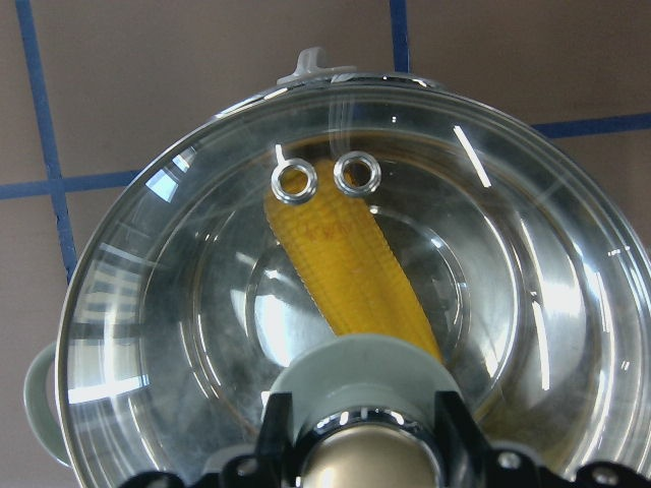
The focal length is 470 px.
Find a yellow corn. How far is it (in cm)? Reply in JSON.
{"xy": [333, 241], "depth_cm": 22.3}
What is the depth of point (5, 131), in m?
0.318
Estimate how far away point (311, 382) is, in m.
0.153
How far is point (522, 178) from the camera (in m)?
0.185
